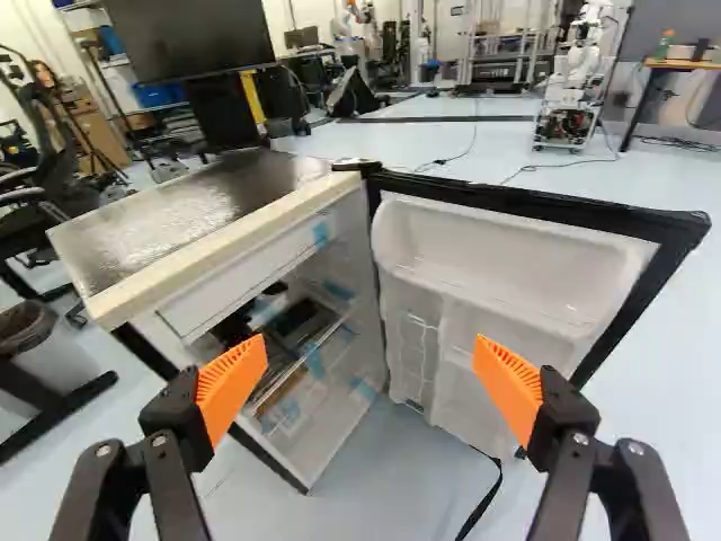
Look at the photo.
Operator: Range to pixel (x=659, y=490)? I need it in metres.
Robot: 0.084 metres
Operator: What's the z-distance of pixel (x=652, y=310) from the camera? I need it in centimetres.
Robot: 117.3 centimetres
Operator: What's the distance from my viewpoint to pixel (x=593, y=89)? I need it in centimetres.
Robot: 236.0 centimetres
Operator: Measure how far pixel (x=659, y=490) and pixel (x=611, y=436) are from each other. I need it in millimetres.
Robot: 1089 millimetres
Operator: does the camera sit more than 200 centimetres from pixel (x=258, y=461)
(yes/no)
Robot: no
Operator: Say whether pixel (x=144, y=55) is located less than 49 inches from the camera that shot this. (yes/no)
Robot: no
